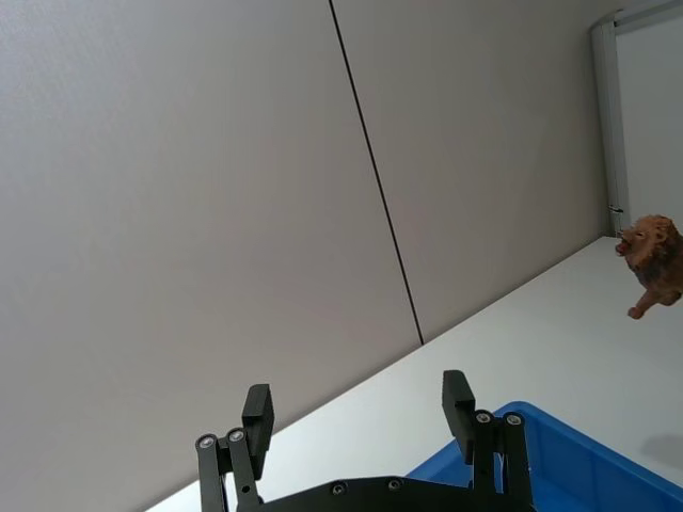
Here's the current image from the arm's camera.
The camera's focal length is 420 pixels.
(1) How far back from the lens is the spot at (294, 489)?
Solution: ~42.6 cm
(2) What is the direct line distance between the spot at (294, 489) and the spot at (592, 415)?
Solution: ~30.6 cm
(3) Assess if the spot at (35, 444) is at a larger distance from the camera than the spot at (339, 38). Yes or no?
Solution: No
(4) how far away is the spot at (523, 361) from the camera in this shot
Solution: ~51.1 cm
